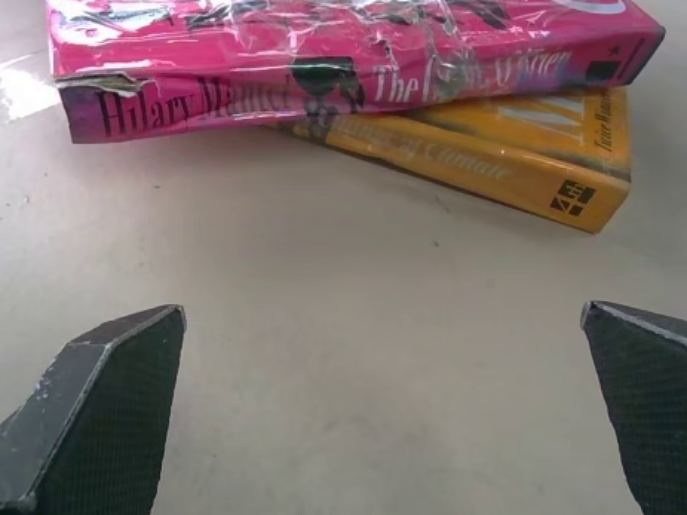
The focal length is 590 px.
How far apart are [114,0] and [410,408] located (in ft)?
0.506

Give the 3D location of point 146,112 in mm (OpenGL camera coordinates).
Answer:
(-55, 41, -164)

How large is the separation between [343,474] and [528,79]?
15.0 centimetres

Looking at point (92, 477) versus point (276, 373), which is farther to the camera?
point (276, 373)

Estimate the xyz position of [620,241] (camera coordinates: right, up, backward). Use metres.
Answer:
(0.096, 0.006, -0.204)

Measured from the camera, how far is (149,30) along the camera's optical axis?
176 mm

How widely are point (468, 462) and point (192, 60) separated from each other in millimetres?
131

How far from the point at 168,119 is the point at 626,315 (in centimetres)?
13.2

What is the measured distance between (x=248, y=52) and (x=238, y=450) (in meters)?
0.113

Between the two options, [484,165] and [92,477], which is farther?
[484,165]

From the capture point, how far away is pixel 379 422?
14.1cm

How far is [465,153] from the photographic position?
196 millimetres

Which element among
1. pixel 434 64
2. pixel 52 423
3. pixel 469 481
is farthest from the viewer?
pixel 434 64

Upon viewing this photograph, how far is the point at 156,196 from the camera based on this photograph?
17.8cm

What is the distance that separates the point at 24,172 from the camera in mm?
176

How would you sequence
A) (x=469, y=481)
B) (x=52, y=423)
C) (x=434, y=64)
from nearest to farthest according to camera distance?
(x=52, y=423), (x=469, y=481), (x=434, y=64)

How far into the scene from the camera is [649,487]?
3.23 inches

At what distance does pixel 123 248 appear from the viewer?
0.533 feet

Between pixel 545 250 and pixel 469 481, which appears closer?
pixel 469 481

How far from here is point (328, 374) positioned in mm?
148

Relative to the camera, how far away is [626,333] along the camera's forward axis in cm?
8.9

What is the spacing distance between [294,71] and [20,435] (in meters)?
0.135

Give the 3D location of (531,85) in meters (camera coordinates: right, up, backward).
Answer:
(0.066, 0.061, -0.210)
